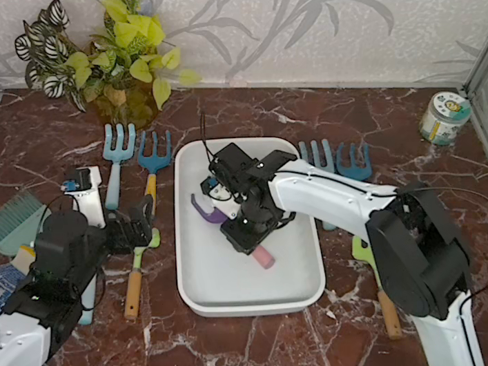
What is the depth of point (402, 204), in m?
0.591
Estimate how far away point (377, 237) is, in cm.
54.1
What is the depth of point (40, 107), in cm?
119.3
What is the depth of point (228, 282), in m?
0.901
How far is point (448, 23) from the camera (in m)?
1.141
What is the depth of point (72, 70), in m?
0.961
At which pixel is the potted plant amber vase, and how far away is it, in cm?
(120, 70), 102.5 cm
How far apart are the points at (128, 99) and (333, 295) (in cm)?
56.6
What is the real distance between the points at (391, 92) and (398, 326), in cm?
57.6
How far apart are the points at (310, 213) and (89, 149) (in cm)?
60.3
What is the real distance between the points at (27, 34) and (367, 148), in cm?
74.3
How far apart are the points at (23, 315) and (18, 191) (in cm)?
48.1
